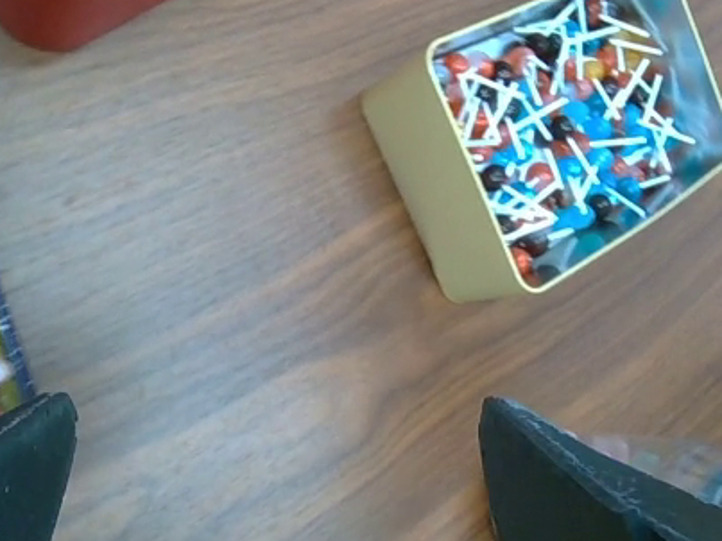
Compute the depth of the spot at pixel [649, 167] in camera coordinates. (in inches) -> Estimated at 16.1in.
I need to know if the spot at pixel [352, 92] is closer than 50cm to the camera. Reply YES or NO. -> YES
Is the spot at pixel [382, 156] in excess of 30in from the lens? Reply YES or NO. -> NO
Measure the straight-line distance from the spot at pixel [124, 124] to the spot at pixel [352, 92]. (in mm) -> About 109mm apart.
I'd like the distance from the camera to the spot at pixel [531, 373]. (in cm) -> It's about 36.4cm away.
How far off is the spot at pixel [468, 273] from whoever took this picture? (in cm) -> Close to 31.9cm.
